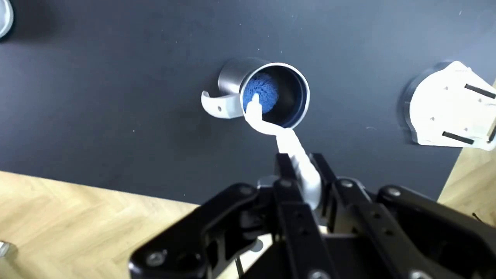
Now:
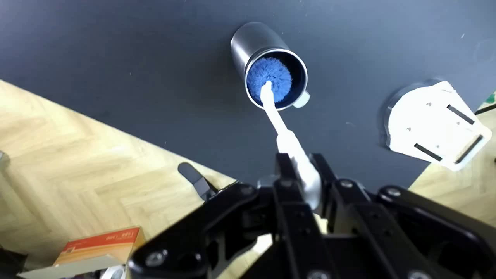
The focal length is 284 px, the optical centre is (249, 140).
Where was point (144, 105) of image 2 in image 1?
[153, 159]
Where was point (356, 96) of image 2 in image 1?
[370, 98]
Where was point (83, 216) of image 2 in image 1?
out of view
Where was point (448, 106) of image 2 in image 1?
[465, 85]
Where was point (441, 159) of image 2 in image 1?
[472, 141]
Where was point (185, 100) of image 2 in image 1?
[194, 144]
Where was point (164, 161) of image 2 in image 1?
[178, 211]
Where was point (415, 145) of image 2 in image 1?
[443, 133]
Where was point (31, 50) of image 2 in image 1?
[23, 130]
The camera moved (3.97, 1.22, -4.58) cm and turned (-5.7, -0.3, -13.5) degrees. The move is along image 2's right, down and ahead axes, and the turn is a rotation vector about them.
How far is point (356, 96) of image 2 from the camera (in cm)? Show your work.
Match in image 1: (370, 98)
Lens distortion: small
Corrected for the turn = (370, 98) rotated by (5.7, 0.3, 13.5) degrees = (383, 99)
Disparity in x = 383 - 356 = 27 px
Pixels from centre = 383 - 249 = 134 px
Depth = (focal length * move right - pixels from centre * move ahead) / disparity = (284 * 3.97 - 134 * (-4.58)) / 27 = (1127.48 - (-613.72)) / 27 = 1741.2 / 27 = 64.5 cm
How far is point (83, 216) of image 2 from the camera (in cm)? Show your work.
Match in image 1: out of view, so can't triangulate
Estimated depth ≈ 155.3 cm
